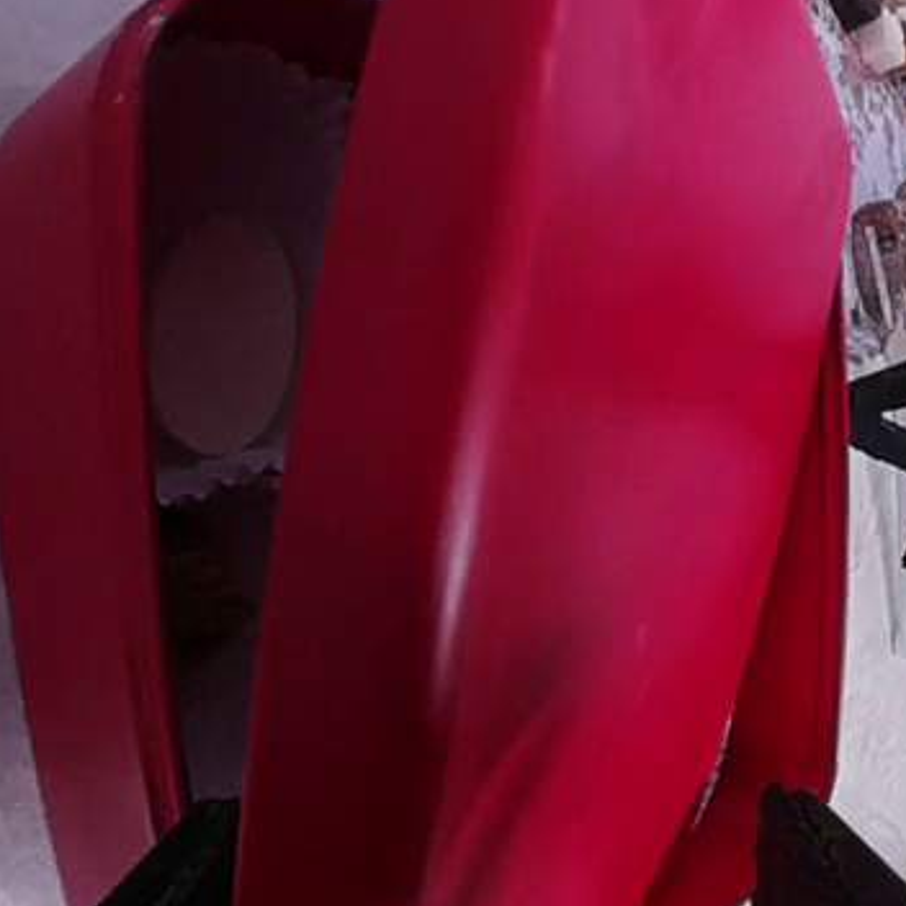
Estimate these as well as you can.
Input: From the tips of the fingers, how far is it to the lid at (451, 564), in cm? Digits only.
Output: 5.1
